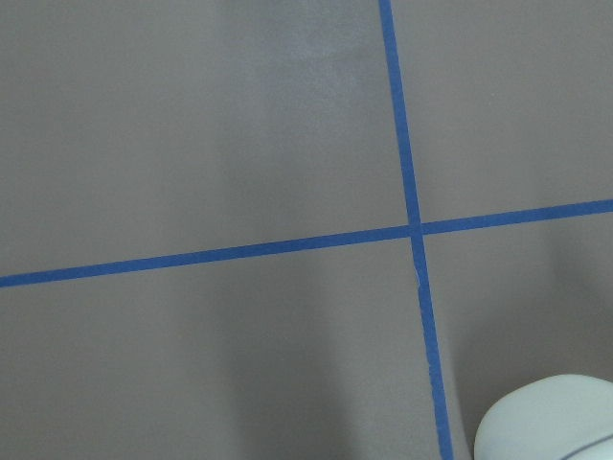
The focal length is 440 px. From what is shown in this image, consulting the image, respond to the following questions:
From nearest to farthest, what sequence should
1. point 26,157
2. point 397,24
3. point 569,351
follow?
point 569,351 → point 397,24 → point 26,157

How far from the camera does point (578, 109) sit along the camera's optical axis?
1.184ft

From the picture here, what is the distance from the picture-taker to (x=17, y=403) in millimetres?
388

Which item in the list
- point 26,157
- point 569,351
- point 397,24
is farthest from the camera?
point 26,157

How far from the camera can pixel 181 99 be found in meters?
0.394

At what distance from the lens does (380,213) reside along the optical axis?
0.370m

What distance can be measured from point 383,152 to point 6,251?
349 millimetres

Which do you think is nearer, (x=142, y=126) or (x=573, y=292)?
(x=573, y=292)

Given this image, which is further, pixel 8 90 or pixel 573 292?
pixel 8 90

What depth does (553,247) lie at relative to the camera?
35.6 cm

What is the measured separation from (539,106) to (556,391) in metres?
0.222

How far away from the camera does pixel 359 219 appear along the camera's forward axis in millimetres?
372

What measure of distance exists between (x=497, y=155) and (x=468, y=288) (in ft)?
0.368

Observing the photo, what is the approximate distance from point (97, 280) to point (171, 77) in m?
0.192

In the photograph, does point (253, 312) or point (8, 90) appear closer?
point (253, 312)

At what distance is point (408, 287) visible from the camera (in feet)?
1.194

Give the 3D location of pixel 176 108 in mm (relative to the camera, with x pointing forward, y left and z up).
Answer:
(394, 117, 107)

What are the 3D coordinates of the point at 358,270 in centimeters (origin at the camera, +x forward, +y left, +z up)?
(36.9, -4.2, -3.5)

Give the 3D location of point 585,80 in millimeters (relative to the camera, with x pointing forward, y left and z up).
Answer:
(362, -228, 121)

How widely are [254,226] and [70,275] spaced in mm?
171

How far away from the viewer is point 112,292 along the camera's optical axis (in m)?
0.388

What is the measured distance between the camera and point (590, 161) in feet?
1.172

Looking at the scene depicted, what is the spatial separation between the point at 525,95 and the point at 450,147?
0.244ft
